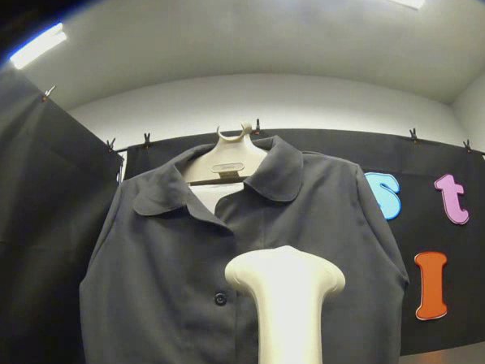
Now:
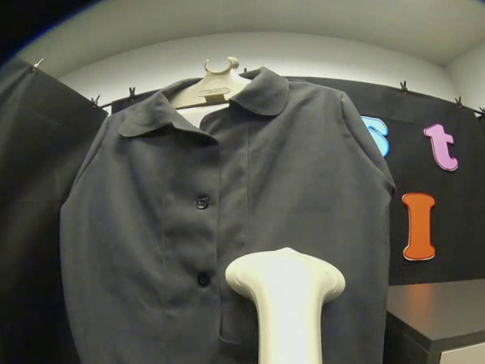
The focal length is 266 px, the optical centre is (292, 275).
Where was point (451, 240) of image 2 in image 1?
[463, 296]
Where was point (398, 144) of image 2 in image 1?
[410, 201]
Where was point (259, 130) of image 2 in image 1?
[275, 219]
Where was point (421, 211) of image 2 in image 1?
[433, 270]
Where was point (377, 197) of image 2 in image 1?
[390, 293]
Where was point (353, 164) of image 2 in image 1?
[368, 258]
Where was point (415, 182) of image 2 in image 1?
[428, 241]
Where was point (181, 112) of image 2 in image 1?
[195, 190]
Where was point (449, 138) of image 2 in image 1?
[459, 188]
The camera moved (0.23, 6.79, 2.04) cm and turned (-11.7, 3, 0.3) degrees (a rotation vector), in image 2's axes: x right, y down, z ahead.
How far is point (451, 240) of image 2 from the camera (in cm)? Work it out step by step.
In image 1: (463, 296)
Lens distortion: too large to triangulate
Estimated depth ≈ 107.7 cm
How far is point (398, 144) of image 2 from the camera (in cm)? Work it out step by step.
In image 1: (410, 201)
Lens distortion: too large to triangulate
Estimated depth ≈ 102.6 cm
